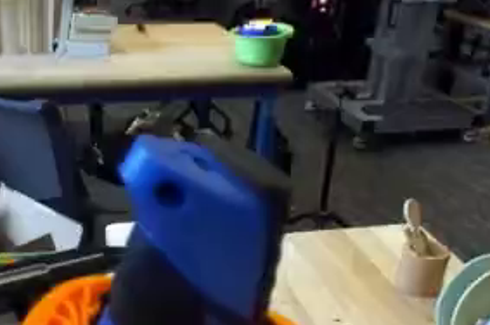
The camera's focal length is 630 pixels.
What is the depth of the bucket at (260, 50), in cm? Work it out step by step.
Real size ≈ 16.8 cm
Edges: (234, 50), (284, 43)
Size in pixels = sqrt((284 - 234)^2 + (50 - 43)^2) = 50 px
Distance = focal length * real size / size in pixels = 630 * 16.8 / 50 = 211.7 cm
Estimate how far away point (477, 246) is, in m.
2.76
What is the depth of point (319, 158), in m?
3.56
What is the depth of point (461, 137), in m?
3.98
